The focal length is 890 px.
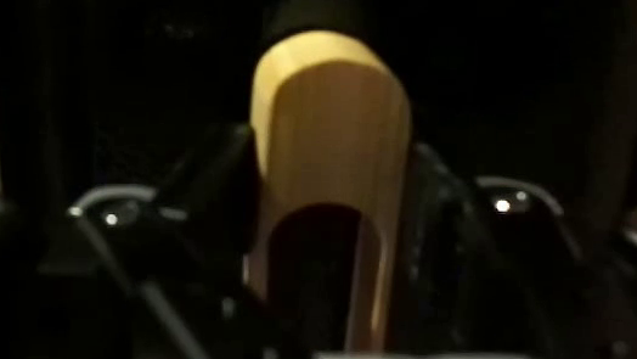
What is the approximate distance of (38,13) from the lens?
0.600 feet

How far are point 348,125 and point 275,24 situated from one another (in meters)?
0.032

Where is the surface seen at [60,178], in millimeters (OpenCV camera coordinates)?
(-59, 0, 200)

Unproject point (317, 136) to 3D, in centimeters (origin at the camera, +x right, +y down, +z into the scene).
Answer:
(0.0, -0.8, 16.1)

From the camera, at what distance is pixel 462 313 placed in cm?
13.6

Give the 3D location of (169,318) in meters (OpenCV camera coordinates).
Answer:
(-0.017, 0.016, 0.101)

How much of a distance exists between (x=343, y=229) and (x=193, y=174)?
0.047m

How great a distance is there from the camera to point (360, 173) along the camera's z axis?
0.165m

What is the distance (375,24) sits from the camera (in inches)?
7.26

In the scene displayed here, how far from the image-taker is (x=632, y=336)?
0.334 ft

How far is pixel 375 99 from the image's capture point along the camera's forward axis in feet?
0.520

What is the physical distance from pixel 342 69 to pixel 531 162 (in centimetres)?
6.5

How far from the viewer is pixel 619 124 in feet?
0.660

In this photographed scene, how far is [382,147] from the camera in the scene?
16.3cm

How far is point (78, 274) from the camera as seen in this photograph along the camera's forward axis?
0.357ft
